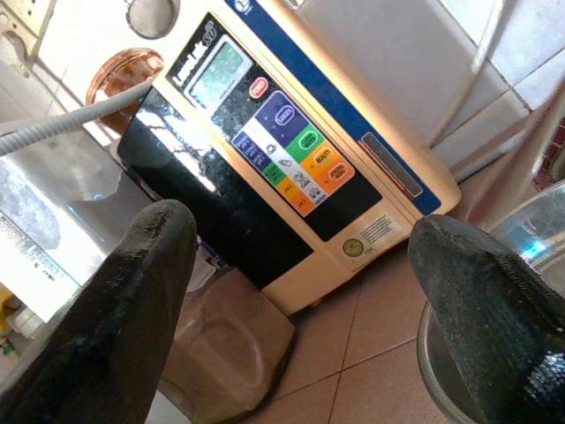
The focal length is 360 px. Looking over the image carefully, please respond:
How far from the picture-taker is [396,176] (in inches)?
12.26

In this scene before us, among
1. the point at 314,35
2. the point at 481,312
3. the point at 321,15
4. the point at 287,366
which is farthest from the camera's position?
the point at 321,15

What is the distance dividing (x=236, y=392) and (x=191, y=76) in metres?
0.291

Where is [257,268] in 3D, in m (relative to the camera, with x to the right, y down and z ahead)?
(-0.030, 0.061, 0.393)

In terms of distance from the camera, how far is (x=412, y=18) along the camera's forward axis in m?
0.404

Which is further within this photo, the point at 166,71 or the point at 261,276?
the point at 261,276

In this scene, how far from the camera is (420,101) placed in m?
0.434

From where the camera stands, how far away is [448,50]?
1.328 feet

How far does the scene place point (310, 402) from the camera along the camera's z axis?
285mm

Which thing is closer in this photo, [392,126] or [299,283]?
[392,126]

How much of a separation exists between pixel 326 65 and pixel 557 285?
22.5 cm

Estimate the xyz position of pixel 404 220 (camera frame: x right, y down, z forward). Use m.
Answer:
(0.109, 0.007, 0.322)

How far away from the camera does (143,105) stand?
357 millimetres

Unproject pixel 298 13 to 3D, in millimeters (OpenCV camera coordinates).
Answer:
(12, -174, 308)

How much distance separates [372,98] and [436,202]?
4.23 inches

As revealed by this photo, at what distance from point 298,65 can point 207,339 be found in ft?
0.825

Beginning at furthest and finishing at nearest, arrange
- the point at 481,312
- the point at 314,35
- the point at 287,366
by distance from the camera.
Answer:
the point at 287,366
the point at 314,35
the point at 481,312

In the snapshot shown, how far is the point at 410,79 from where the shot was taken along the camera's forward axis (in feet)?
1.407

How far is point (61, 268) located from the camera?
353 mm

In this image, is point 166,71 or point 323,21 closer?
point 166,71

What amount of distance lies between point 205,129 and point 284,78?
94 mm

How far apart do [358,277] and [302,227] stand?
94 millimetres

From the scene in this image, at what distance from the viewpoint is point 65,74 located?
22.67 inches
